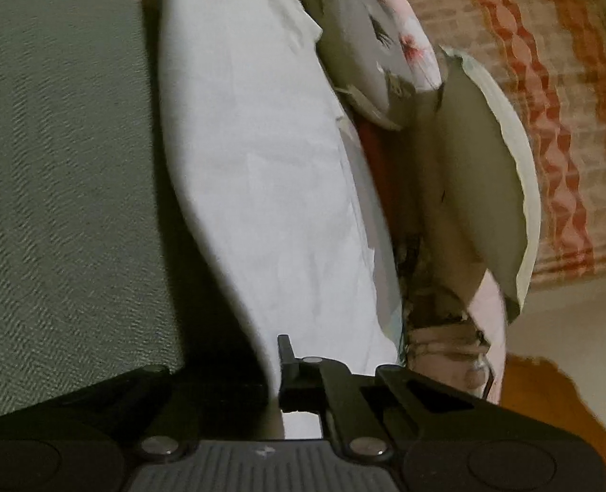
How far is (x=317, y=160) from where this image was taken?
224 mm

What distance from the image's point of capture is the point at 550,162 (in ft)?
6.242

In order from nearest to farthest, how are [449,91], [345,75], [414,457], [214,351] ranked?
[414,457]
[214,351]
[345,75]
[449,91]

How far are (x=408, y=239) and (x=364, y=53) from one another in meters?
0.297

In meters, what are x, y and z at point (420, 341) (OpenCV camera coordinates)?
(0.193, 0.151, 0.536)

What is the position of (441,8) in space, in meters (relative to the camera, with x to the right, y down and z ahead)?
(1.040, -1.701, 1.976)

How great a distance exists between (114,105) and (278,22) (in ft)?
0.670

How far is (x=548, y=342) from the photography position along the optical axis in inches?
65.92

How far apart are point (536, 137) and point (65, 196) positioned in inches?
101.00

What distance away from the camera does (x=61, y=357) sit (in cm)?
6.5

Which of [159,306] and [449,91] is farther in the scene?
[449,91]

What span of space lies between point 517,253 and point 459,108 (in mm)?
239

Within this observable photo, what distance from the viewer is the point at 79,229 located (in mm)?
76

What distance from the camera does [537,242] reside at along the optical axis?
50.8 cm

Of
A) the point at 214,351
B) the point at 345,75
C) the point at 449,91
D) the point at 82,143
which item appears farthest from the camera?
the point at 449,91

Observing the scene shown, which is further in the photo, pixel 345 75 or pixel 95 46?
pixel 345 75

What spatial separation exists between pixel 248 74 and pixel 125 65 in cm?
7.7

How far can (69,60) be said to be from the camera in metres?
0.076

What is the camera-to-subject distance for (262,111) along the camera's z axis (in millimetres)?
168

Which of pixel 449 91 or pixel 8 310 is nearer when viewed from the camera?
pixel 8 310

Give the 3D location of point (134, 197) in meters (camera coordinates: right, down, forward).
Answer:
(-0.049, -0.015, 0.095)

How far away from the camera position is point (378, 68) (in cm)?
44.6

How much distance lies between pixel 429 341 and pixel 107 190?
1.787 ft
